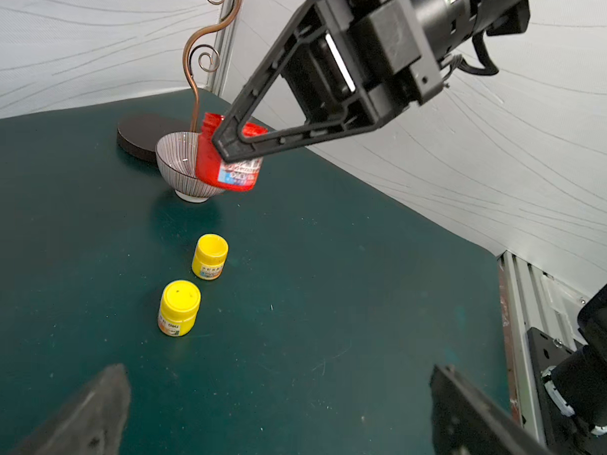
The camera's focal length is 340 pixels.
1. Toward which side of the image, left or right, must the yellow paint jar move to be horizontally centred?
Right
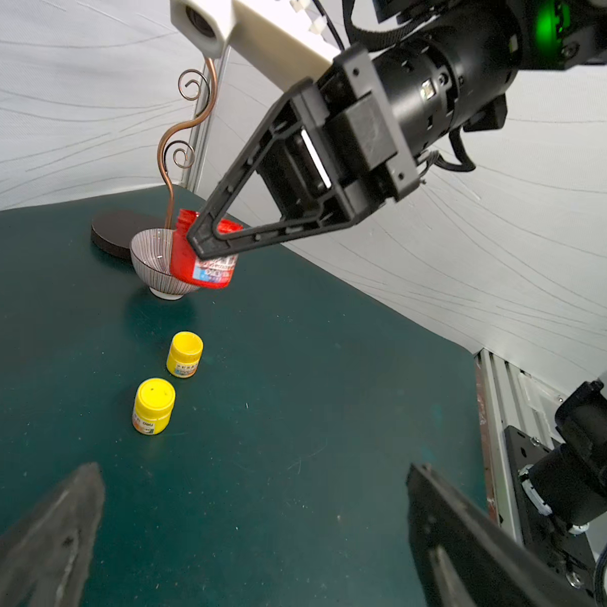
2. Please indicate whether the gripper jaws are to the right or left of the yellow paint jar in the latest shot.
Right
